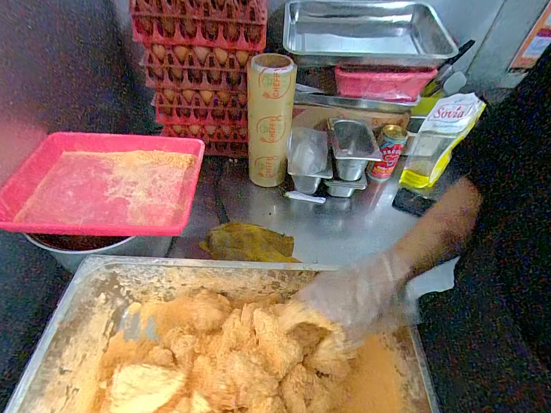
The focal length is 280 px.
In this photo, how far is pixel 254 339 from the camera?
464mm

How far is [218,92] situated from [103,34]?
0.861 feet

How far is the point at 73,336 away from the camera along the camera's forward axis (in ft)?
1.387

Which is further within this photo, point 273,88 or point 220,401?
point 273,88

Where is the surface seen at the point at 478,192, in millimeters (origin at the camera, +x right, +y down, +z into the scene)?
(274, -19, 383)

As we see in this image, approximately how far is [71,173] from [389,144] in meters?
0.736

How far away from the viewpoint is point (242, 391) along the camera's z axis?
0.384m

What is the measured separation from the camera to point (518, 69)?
34.76 inches

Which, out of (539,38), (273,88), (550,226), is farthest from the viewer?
(539,38)

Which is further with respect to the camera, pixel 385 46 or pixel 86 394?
pixel 385 46

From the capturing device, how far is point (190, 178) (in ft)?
1.904

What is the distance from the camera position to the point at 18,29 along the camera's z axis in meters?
0.610

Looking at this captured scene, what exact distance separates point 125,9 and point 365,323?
0.721m

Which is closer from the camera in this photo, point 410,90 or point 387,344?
point 387,344

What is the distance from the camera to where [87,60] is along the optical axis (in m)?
0.659

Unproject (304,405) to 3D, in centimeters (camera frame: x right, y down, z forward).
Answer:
(4.0, 27.8, 39.6)

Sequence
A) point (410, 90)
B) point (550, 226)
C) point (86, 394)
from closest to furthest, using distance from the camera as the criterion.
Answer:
point (550, 226), point (86, 394), point (410, 90)

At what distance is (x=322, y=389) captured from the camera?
41.6cm

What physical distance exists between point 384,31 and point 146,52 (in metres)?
0.640

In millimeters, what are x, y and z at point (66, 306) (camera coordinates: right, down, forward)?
(-306, 146, 415)

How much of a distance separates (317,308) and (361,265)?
85mm

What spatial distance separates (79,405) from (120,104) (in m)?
0.652

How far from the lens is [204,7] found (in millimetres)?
590
